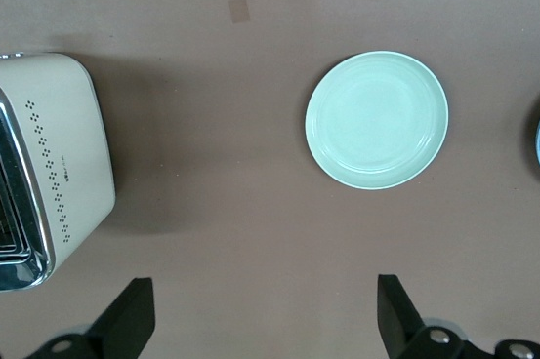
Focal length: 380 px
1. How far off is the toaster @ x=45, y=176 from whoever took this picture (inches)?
Looks like 15.7 inches.
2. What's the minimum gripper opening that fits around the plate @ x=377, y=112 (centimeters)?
Something like 20.0 centimeters.
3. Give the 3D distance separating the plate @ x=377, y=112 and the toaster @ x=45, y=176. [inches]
About 16.3 inches, straight-line.
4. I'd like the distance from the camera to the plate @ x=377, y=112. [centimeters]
Looks like 53.8 centimeters.
